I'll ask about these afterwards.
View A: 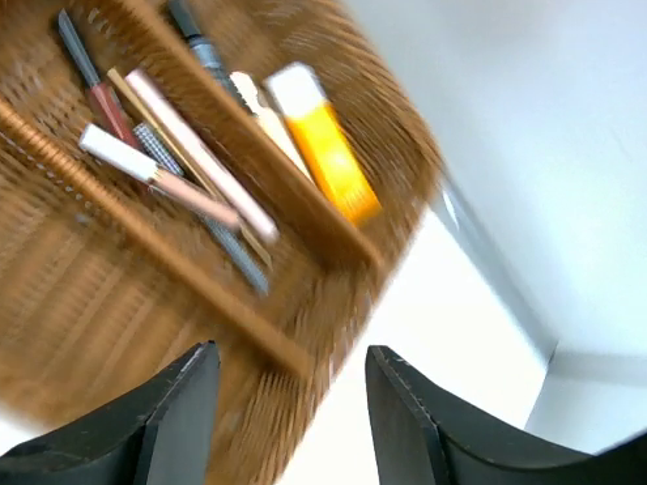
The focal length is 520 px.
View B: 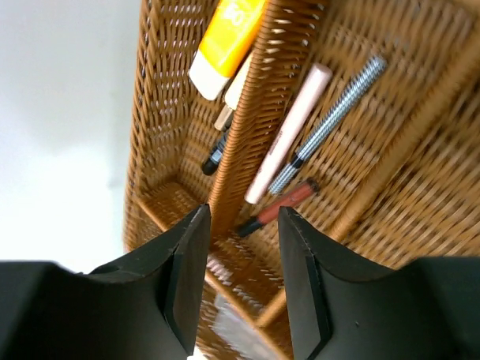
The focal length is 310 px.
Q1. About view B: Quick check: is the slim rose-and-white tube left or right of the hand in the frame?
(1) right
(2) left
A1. 1

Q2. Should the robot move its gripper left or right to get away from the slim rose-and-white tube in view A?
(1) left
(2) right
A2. 2

